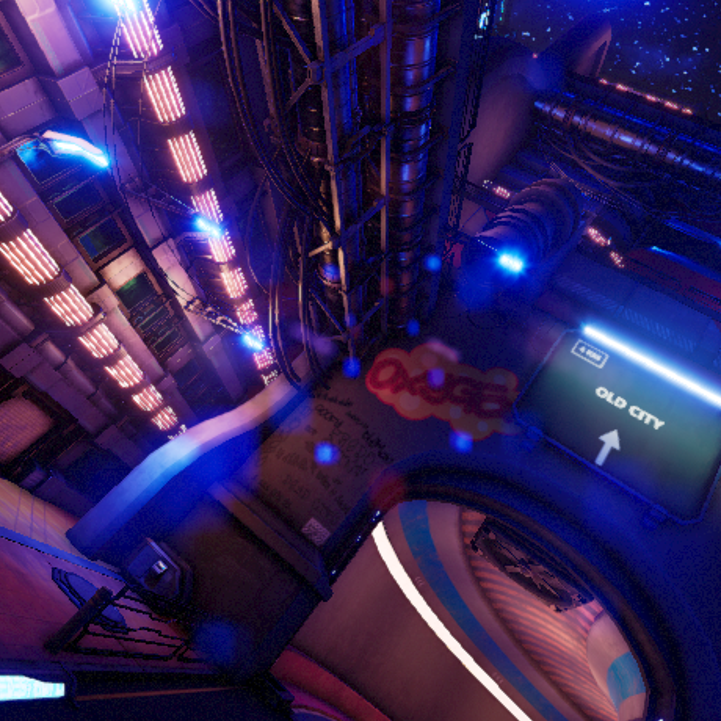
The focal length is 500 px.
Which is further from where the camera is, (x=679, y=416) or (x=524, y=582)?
(x=524, y=582)

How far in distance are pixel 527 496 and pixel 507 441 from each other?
10.4ft

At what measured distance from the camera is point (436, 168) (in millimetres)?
16246

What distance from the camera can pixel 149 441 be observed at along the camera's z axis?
67.7 feet

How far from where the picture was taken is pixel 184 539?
1839 cm

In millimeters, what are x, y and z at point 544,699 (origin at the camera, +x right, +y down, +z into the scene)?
(16177, 29490, 43837)

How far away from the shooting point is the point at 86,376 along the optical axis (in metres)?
16.3

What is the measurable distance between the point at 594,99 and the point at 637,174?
7.47m

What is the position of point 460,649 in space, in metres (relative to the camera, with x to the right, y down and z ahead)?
(8.27, 23.57, 41.39)

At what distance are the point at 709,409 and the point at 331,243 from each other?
1685 centimetres

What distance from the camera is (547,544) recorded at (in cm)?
2248

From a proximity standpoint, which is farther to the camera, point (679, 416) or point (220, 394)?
point (220, 394)

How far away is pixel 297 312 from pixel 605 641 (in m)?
21.7

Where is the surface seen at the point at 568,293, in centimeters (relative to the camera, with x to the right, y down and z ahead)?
(1131, -364, 2647)

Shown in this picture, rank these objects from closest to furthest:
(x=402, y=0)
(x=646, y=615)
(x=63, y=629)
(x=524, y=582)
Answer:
(x=63, y=629)
(x=402, y=0)
(x=646, y=615)
(x=524, y=582)

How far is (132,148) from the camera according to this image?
13121 mm

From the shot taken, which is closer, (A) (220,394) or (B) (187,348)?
(B) (187,348)

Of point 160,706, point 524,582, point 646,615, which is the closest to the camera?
point 160,706

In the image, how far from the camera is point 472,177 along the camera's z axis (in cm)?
3962

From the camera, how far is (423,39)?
1208cm

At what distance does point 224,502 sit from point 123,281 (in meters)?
8.53

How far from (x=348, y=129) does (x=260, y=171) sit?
506cm

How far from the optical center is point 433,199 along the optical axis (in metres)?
17.4
